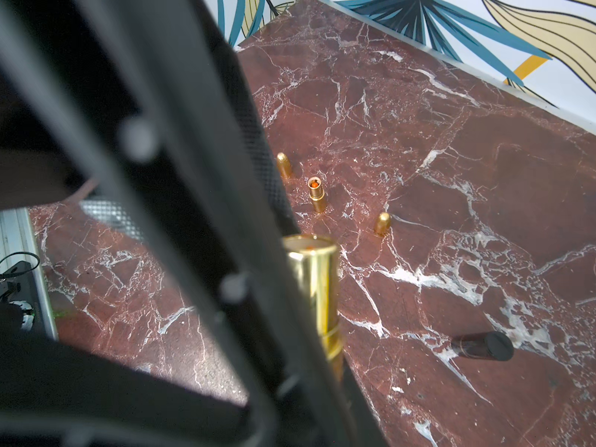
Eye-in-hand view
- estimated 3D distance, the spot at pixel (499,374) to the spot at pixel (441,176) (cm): 22.1
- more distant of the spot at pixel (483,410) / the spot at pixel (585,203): spot at pixel (585,203)
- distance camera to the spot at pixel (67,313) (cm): 36.8
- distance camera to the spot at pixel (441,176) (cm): 33.8
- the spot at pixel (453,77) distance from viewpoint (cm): 40.0
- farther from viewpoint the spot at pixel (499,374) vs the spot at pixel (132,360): spot at pixel (132,360)
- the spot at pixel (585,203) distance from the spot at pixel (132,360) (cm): 58.0
